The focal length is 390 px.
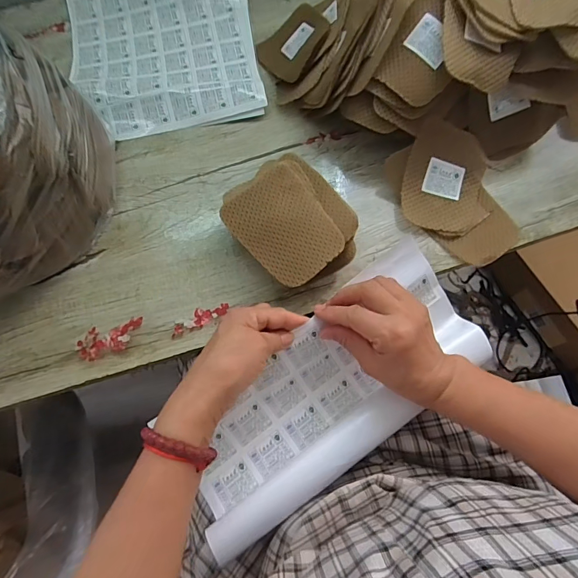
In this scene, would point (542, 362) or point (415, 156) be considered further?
point (542, 362)

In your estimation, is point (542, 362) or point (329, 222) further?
point (542, 362)

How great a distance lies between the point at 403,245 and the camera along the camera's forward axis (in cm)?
41.2

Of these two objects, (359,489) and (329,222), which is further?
(329,222)

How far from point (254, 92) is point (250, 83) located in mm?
18

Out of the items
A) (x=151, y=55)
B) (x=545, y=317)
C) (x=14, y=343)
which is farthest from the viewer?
(x=545, y=317)

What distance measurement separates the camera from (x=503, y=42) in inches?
16.25

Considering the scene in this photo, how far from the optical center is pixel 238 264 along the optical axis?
450 mm

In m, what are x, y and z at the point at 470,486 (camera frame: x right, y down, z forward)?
(0.128, 0.140, 0.274)

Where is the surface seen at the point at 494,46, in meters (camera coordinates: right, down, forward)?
(0.221, -0.260, 0.416)

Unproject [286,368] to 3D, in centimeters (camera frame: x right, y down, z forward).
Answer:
(-0.2, 8.0, 38.9)

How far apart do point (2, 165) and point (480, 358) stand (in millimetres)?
484

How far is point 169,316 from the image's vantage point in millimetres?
433

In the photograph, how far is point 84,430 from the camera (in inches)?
23.84

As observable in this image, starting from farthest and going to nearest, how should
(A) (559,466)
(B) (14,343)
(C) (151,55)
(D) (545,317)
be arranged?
(D) (545,317) > (C) (151,55) > (B) (14,343) > (A) (559,466)

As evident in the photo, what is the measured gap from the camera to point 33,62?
38.0 cm

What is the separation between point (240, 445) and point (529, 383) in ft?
2.612

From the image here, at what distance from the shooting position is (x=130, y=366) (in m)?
0.413

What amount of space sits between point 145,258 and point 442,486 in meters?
0.377

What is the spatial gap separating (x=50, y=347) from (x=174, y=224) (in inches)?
7.62

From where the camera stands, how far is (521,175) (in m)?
0.479

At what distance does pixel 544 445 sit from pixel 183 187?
45.8 cm

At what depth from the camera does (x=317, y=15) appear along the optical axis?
50.6 centimetres
